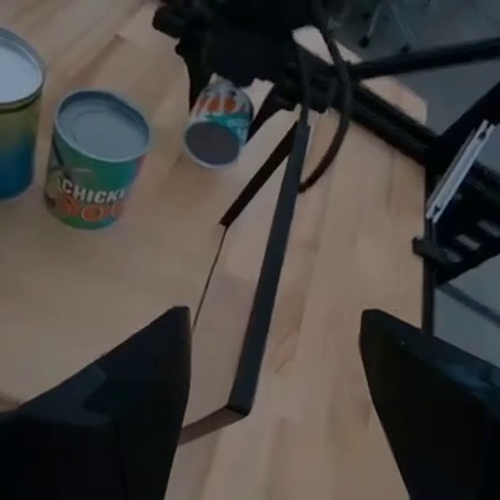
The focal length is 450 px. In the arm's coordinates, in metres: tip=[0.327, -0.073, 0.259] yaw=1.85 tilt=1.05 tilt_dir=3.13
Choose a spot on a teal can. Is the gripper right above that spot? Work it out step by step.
Teal can: pixel (102, 127)
Spot straight below the gripper: (85, 490)
Offset right in the picture ≈ -0.053 m (measured parallel to the ground, though from here the point appears right of the landing spot)
Offset up in the picture ≈ 0.200 m
Picture right, in the arm's axes = (cos(yaw), sin(yaw)) = (cos(1.85), sin(1.85)) = (-0.276, 0.961)
Picture up, in the arm's axes = (-sin(yaw), cos(yaw)) = (-0.961, -0.276)
Move = offset right × picture right + offset up × picture up = -0.053 × (-0.276, 0.961) + 0.200 × (-0.961, -0.276) = (-0.178, -0.106) m
Goal = tip + move = (0.327, -0.073) + (-0.178, -0.106) = (0.149, -0.179) m
Length of the move = √((-0.178)² + (-0.106)²) = 0.207 m
Lined up (within 0.02 m)? 0.207 ≥ 0.02, so no
